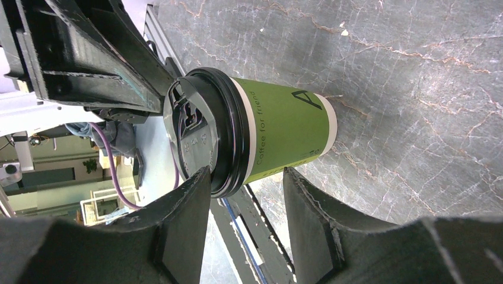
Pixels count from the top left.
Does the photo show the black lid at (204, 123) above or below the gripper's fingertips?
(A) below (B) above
B
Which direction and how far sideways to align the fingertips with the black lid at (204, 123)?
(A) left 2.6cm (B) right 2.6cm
A
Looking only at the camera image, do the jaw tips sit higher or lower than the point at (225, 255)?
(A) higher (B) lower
A
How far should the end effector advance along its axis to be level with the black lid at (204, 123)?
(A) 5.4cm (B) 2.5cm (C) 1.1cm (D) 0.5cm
B
